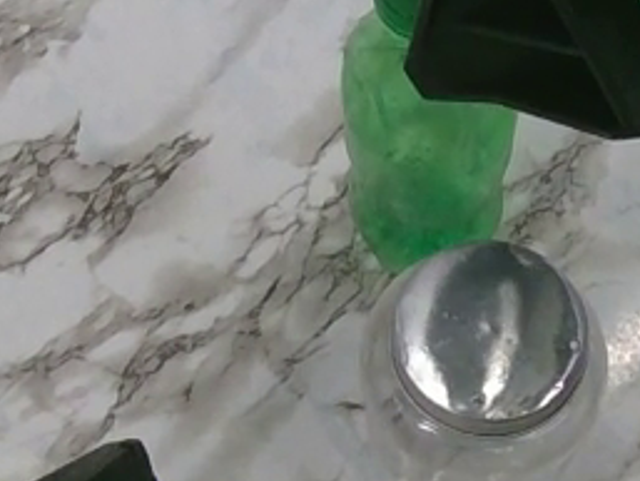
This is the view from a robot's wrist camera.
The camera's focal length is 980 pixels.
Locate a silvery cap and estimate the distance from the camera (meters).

<484, 335>, 0.251 metres

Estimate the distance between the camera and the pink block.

The camera can't see the pink block from here.

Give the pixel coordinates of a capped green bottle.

<429, 148>

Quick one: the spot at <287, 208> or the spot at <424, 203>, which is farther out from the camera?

the spot at <287, 208>

